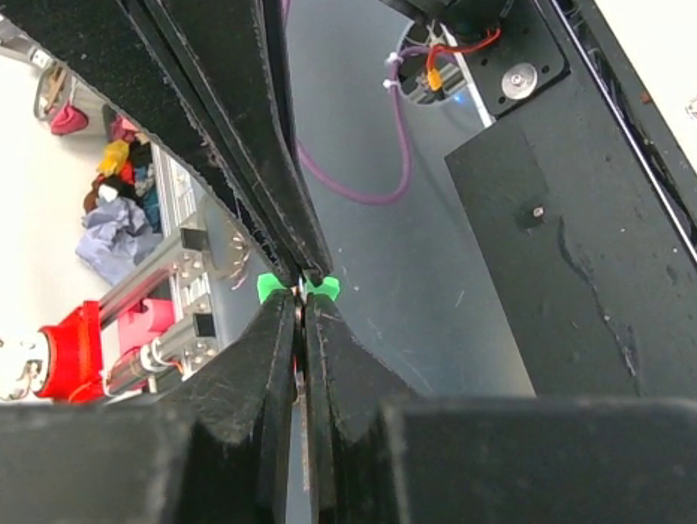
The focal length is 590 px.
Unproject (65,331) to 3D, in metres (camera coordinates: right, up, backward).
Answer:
(-0.439, -0.108, -0.890)

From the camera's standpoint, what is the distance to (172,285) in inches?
31.92

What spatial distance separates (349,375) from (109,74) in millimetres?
62

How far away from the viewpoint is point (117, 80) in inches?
3.69

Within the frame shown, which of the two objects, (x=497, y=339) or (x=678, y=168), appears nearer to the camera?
(x=678, y=168)

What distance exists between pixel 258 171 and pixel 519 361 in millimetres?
384

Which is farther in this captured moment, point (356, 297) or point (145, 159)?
point (145, 159)

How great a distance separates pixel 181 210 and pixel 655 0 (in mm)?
617

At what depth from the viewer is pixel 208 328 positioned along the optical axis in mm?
725

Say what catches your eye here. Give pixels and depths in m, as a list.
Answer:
- green tag (269, 286): 0.144 m

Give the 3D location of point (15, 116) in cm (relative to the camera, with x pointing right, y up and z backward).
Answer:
(-142.4, 62.2, -239.0)

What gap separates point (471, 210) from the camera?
19.34 inches

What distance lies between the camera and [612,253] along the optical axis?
0.414 metres

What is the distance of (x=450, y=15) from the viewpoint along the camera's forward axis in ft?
1.473

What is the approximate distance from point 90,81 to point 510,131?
423 millimetres

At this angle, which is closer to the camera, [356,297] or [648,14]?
[648,14]

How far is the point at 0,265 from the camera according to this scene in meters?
2.102

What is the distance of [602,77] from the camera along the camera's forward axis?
1.424 feet
